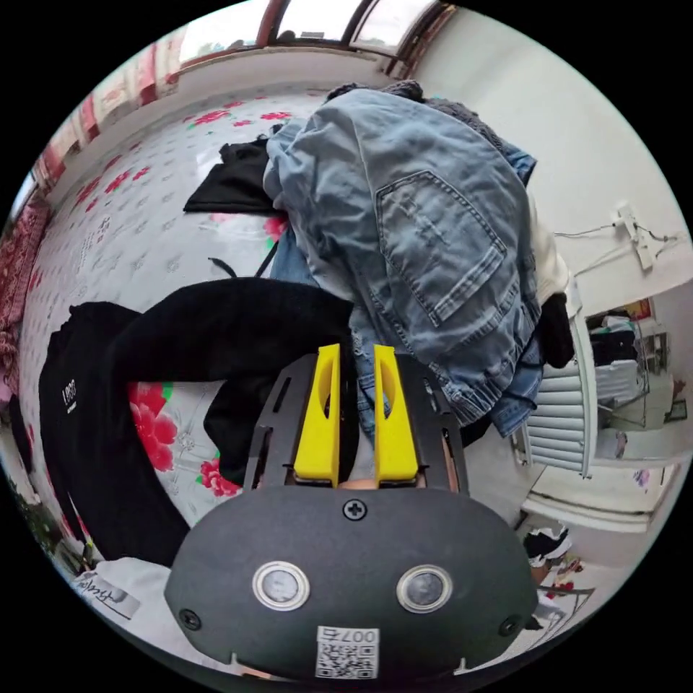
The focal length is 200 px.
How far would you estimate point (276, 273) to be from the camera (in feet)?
1.021
